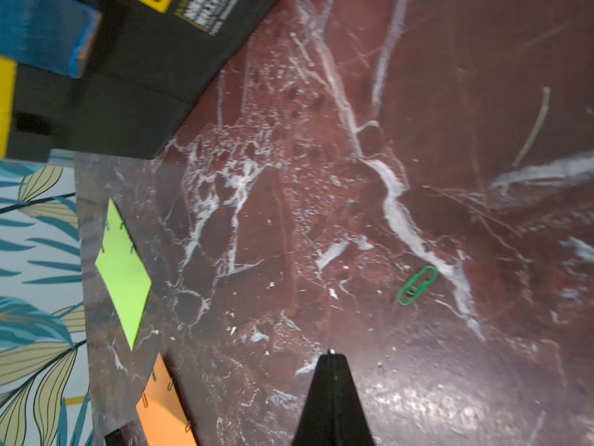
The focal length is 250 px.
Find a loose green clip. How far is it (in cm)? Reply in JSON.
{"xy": [417, 285], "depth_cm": 15.1}
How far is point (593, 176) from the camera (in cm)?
10.7
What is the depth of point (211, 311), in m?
0.281
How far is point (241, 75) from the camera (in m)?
0.243
